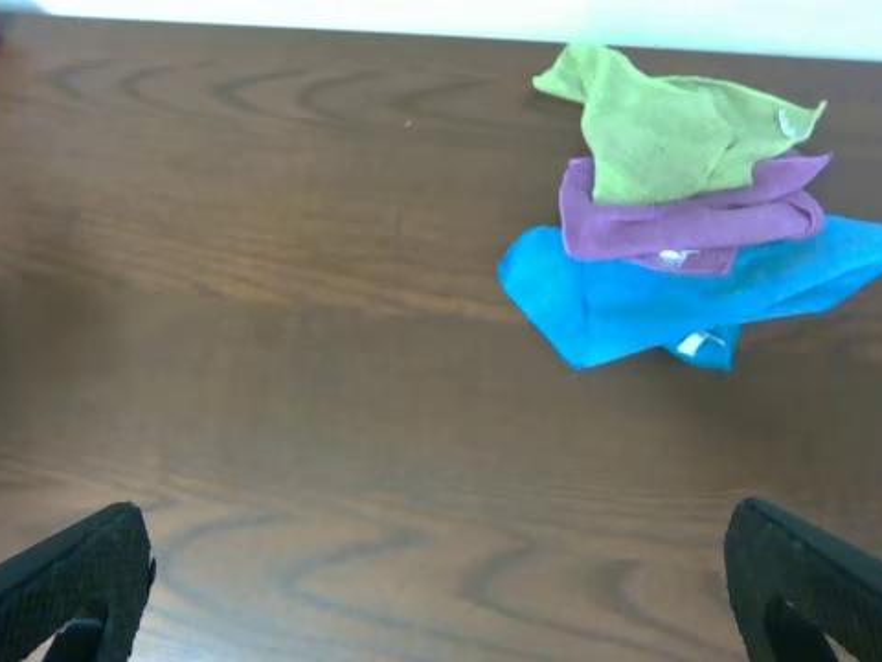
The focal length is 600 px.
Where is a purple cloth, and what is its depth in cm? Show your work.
Location: (684, 236)
Endpoints: (563, 219), (822, 212)
Span in pixels = √((822 − 563)² + (219 − 212)²) = 259 px
True span ≈ 22.3 cm
Depth = focal length × true span ÷ span in pixels = 600 × 22.3 ÷ 259 = 51.7 cm
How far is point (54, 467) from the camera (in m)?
0.48
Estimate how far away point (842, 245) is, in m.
0.49
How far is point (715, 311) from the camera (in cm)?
47.1
